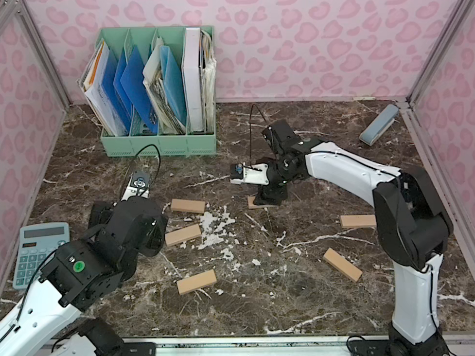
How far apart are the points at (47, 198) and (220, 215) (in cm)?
48.3
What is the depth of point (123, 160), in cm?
108.8
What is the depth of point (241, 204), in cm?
98.7
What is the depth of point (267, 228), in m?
0.95
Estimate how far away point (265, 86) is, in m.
1.24
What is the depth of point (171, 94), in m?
0.97
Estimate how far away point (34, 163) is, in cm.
110.2
